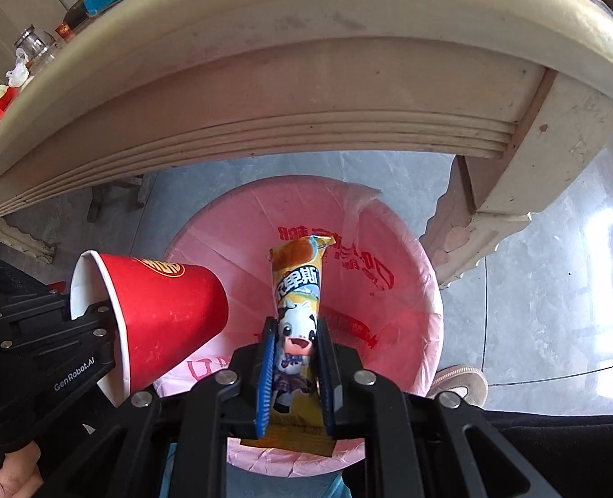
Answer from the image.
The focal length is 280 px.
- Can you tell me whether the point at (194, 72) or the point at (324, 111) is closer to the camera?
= point at (194, 72)
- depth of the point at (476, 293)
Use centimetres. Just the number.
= 42.2
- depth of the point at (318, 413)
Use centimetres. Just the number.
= 8.5
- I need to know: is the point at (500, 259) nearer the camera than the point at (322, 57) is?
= No.
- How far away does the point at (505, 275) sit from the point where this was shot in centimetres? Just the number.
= 41.9
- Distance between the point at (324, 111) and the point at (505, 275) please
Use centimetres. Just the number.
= 48.5
